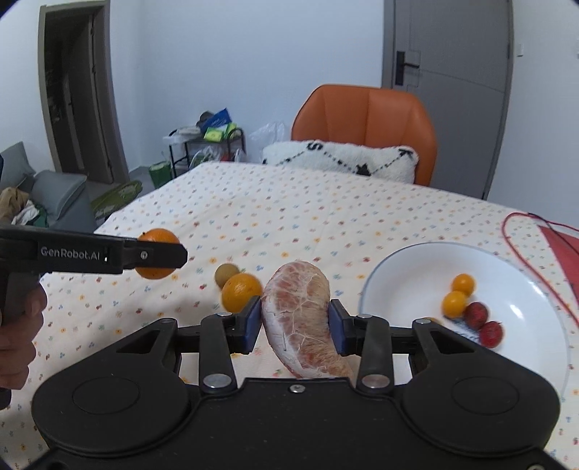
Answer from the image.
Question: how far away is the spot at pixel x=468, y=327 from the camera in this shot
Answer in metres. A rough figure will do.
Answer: The spot at pixel x=468, y=327 appears at a camera distance of 0.20m.

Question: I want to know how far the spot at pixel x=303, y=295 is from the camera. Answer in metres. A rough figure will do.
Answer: The depth of the spot at pixel x=303, y=295 is 0.12m.

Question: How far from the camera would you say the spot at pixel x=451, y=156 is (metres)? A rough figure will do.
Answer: The range from the camera to the spot at pixel x=451, y=156 is 1.56m.

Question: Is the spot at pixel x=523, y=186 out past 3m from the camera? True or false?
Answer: False.

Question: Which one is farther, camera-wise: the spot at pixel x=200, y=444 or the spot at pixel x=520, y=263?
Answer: In this photo, of the spot at pixel x=200, y=444 and the spot at pixel x=520, y=263, the more distant one is the spot at pixel x=520, y=263.

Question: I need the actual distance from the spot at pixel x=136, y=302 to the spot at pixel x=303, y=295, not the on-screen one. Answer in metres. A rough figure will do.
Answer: The straight-line distance between the spot at pixel x=136, y=302 and the spot at pixel x=303, y=295 is 0.21m.

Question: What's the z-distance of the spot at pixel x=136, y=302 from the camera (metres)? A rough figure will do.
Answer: The camera's distance to the spot at pixel x=136, y=302 comes out to 0.24m.

